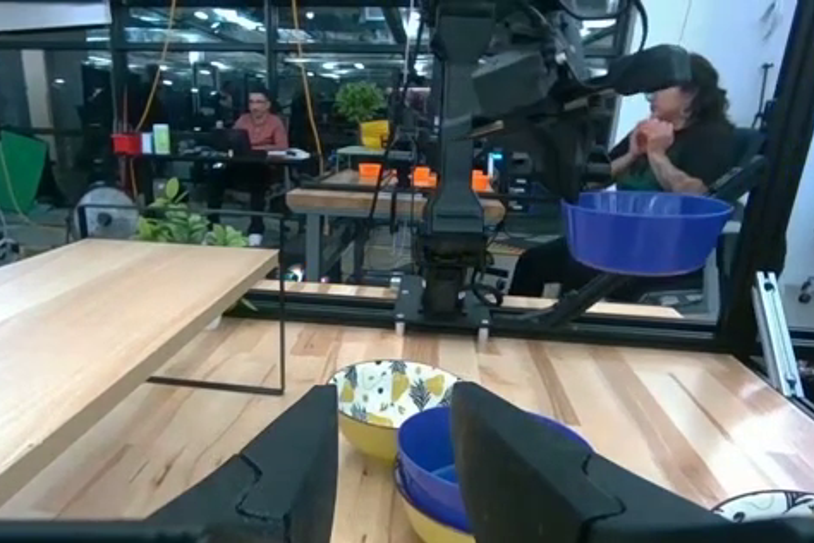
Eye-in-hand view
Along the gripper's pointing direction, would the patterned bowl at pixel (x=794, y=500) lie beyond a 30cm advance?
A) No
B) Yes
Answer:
A
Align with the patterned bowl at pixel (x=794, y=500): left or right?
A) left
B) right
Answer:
B
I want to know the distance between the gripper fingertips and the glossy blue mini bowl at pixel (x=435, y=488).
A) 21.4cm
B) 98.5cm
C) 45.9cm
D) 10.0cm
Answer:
A
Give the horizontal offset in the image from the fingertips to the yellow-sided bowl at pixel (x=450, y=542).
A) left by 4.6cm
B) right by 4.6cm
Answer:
B
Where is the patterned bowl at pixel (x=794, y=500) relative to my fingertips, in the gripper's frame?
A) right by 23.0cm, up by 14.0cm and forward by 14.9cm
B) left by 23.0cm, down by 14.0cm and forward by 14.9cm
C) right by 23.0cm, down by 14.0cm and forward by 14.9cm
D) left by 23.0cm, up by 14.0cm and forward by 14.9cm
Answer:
C
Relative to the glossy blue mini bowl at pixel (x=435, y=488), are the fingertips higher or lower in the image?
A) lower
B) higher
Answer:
B
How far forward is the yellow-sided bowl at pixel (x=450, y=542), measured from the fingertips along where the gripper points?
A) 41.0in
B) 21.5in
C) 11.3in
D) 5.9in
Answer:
D
